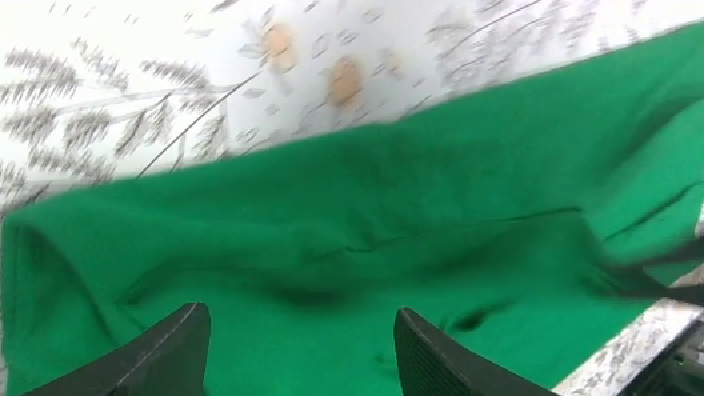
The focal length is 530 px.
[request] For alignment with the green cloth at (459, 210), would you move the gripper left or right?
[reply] Right.
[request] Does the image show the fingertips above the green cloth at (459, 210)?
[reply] No.
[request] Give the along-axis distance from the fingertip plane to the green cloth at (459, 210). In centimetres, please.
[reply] Approx. 11.9 cm.
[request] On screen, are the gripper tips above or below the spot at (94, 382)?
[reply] Above.
